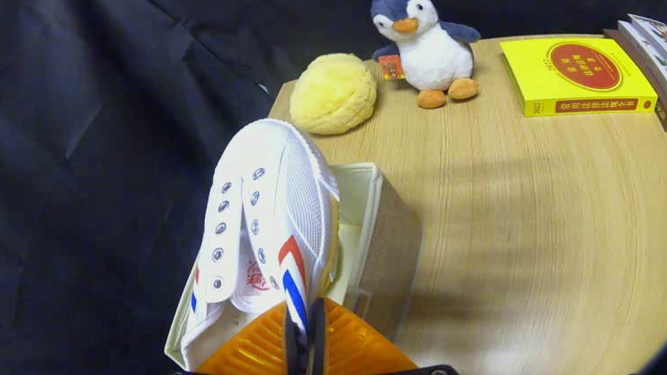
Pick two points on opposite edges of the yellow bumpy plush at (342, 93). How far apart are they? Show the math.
Real size ≈ 14.4 cm
Edge pixels: (292, 93), (376, 93)
Size in the image = 376 − 292 = 84 px
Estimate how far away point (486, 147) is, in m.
0.353
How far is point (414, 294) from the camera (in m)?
0.306
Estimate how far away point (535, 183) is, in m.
0.284
